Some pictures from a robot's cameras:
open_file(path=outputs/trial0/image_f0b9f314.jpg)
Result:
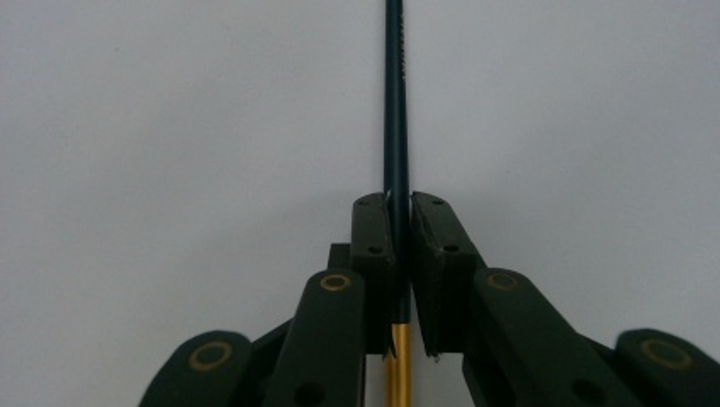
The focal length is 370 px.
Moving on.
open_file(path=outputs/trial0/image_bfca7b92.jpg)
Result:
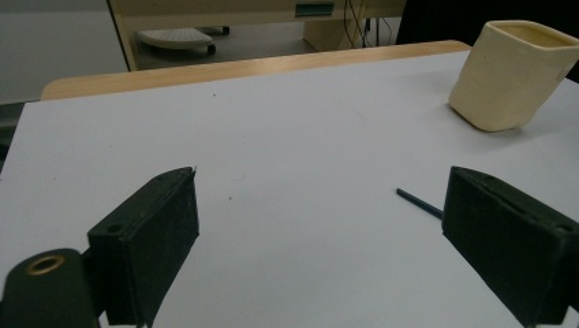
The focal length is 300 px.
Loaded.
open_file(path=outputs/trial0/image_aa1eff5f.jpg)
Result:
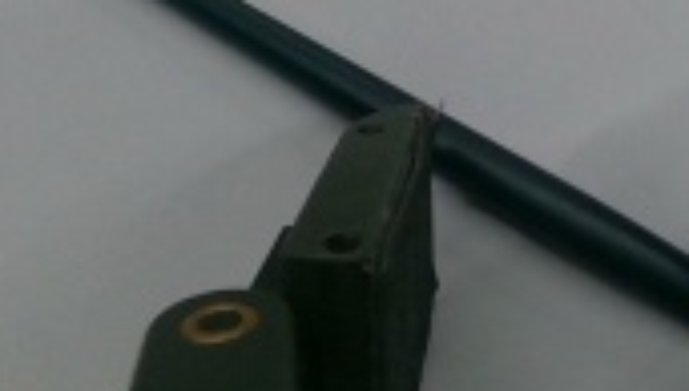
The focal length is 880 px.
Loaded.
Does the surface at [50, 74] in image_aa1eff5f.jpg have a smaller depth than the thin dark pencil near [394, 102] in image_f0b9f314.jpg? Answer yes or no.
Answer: no
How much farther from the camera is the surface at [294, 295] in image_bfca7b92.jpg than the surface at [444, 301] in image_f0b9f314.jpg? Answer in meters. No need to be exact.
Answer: 0.13 m
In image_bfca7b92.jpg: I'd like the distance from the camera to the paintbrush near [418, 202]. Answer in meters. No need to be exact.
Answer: approximately 0.27 m
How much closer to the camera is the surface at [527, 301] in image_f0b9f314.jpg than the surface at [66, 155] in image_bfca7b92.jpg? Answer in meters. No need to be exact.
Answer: 0.22 m
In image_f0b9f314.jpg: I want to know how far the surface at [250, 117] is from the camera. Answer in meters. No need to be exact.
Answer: approximately 0.12 m
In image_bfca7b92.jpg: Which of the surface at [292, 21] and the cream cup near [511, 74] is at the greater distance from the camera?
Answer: the surface at [292, 21]
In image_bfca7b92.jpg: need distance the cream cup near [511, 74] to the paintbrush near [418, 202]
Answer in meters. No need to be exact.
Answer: approximately 0.18 m
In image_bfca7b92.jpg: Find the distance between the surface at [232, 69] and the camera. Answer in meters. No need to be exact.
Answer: approximately 0.47 m
